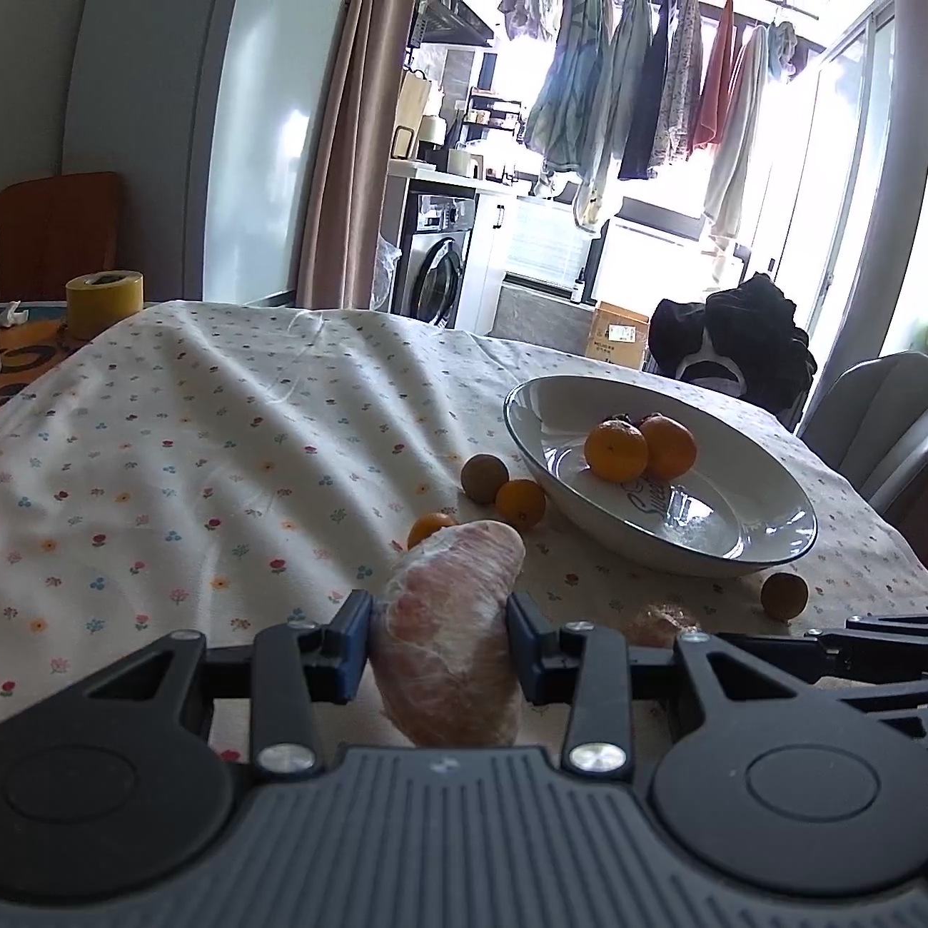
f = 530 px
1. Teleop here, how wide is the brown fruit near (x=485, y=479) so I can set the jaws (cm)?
2.2 cm
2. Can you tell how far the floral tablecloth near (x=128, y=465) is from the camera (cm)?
24.9 cm
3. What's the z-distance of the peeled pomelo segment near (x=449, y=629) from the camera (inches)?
5.0 in
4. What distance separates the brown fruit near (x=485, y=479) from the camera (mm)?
277 mm
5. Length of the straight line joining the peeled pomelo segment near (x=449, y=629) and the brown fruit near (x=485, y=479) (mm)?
155 mm
